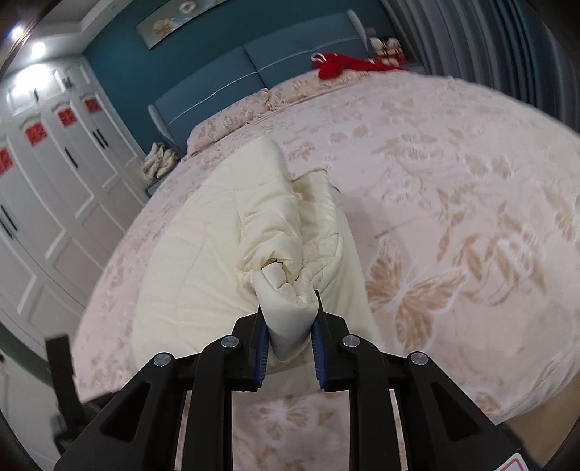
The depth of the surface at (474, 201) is 0.22m.
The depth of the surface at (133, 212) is 1.60m.
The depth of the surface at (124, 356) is 0.30m.
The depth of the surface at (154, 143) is 1.73m.
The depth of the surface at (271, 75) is 1.38m.
